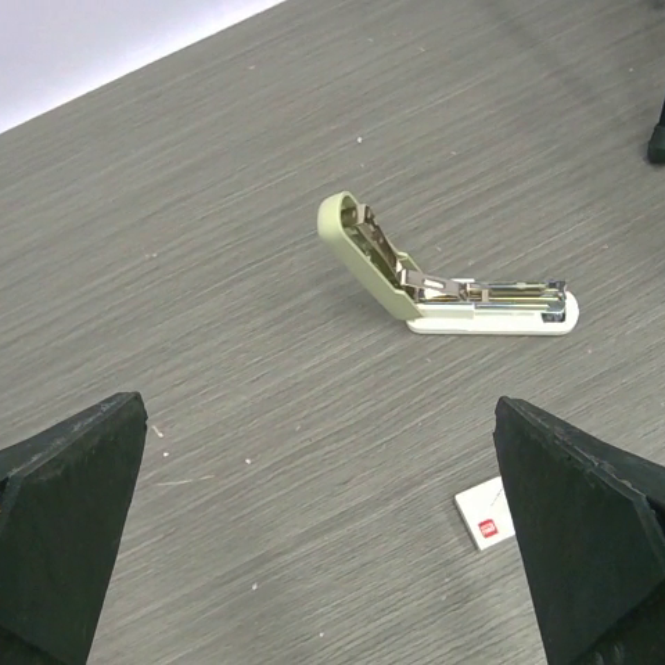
**Question:** does the tool need to go right to center on the stapler at [444, 305]
**Answer:** Yep

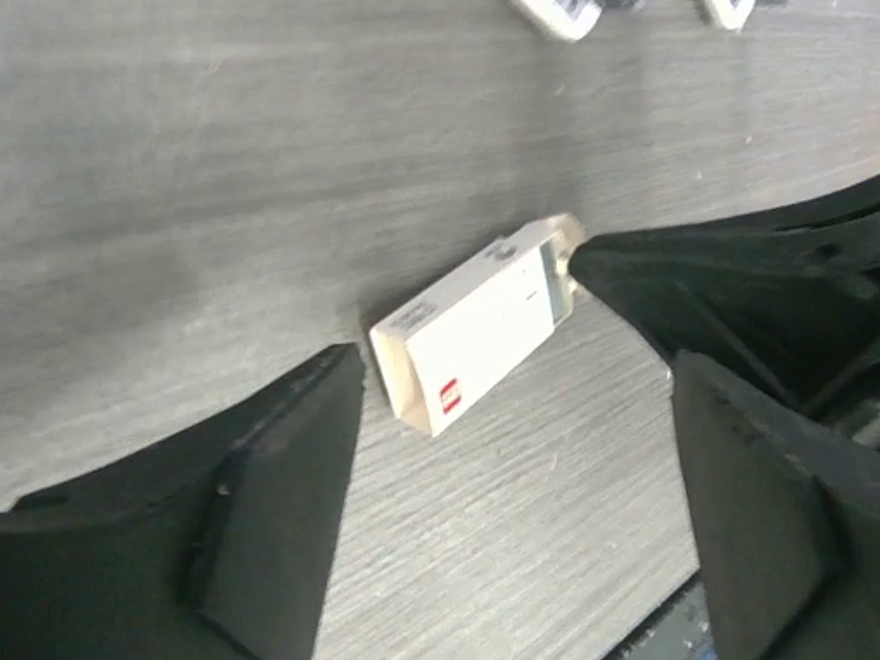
**Question:** does the tool need to go right to center on the box at [469, 329]
**Answer:** Nope

